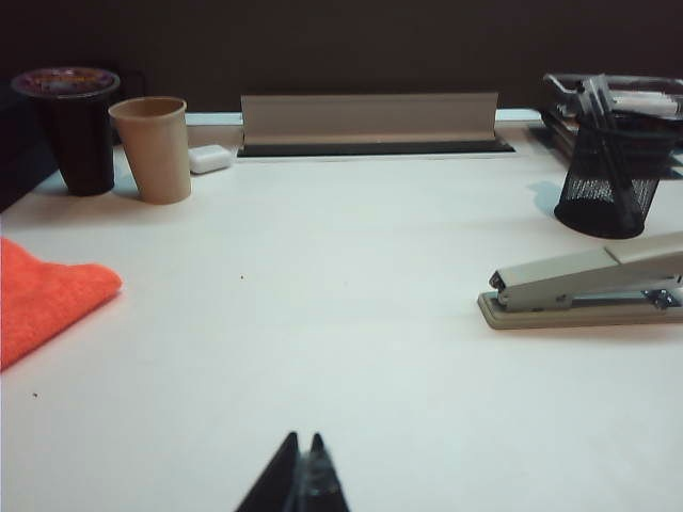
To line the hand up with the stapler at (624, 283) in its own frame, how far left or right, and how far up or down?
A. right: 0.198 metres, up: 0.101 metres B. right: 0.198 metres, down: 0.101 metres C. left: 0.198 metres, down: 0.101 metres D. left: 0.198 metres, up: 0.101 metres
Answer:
B
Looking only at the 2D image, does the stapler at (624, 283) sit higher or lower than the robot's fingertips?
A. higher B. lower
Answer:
A
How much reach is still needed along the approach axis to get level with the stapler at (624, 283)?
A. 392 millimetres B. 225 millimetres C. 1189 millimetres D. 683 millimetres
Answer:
B
